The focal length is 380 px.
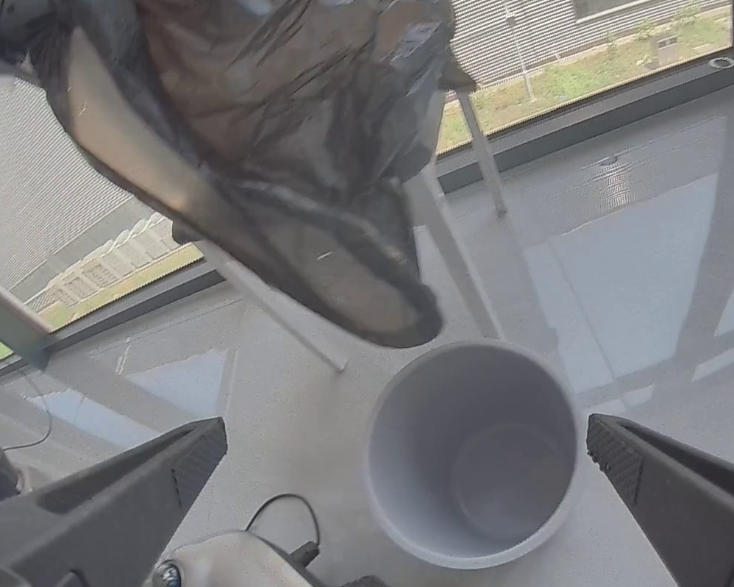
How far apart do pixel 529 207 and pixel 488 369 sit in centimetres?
50.3

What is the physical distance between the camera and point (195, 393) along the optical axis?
95.5 cm

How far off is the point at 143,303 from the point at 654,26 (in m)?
1.775

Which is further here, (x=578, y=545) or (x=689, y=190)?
(x=689, y=190)

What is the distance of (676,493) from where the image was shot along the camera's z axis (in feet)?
0.182

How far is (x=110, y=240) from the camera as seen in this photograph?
115.0 centimetres

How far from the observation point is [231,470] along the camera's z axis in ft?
2.517

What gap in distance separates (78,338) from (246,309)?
3.353 feet

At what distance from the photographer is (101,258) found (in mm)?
1209

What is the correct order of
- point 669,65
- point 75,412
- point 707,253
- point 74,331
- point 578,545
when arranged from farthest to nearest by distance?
1. point 74,331
2. point 75,412
3. point 669,65
4. point 707,253
5. point 578,545

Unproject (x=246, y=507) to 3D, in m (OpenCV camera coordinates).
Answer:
(-0.238, 0.420, 0.696)

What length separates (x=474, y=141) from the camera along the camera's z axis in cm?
67.6

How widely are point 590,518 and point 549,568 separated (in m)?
0.087

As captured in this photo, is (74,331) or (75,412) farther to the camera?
(74,331)

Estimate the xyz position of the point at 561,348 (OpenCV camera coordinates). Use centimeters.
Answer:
(32.1, 9.9, 58.9)

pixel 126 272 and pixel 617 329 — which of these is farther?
pixel 126 272

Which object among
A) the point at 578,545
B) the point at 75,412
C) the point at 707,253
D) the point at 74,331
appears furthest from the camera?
the point at 74,331

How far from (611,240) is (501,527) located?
21.17 inches

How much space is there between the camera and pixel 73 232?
1120mm

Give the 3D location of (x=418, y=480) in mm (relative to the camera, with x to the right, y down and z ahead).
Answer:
(63, 243, 473)

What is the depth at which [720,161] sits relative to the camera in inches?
22.93

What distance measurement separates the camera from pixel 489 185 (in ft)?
2.517

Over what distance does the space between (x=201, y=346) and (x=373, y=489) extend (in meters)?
0.832
